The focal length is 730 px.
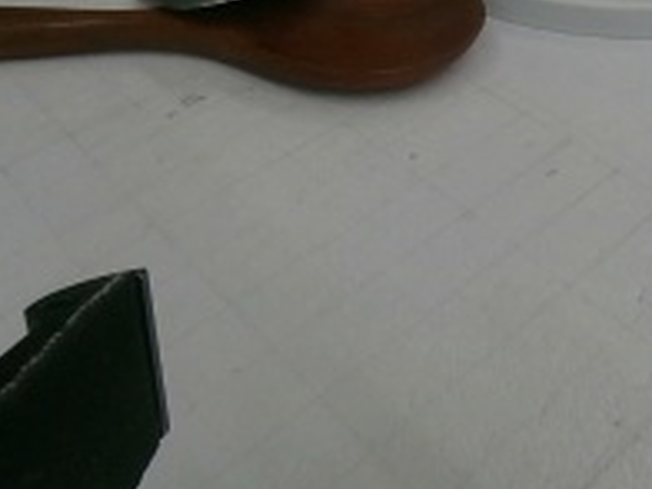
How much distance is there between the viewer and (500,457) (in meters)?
0.161

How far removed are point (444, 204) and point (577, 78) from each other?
0.265 ft

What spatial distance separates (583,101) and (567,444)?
0.430 feet

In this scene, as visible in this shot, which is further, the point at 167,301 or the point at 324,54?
the point at 324,54

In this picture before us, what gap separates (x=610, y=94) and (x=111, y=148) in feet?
0.560

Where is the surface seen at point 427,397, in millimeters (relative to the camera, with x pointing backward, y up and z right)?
(-174, -37, 25)

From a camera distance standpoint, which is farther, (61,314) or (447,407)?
(447,407)

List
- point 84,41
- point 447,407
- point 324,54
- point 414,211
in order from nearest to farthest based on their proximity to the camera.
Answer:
point 447,407 → point 414,211 → point 324,54 → point 84,41

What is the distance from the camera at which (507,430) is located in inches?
6.51

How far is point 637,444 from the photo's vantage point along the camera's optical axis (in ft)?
0.520

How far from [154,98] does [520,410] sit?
0.560 ft

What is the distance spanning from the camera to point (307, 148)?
0.791ft

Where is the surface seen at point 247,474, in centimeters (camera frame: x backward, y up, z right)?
(-16.7, -5.2, -1.7)

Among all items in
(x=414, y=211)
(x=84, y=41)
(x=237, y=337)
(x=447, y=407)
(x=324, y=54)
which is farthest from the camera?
(x=84, y=41)

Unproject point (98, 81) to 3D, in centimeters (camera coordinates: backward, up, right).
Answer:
(-27.7, 5.9, -8.1)

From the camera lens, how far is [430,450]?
0.540 feet

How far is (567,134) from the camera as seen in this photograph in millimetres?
233

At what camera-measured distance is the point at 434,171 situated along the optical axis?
0.227 meters

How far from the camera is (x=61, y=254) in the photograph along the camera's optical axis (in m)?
0.220

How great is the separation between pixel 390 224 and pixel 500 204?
0.034 metres

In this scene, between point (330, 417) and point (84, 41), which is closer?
point (330, 417)

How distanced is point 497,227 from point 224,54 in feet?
0.403

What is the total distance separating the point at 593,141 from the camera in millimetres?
229
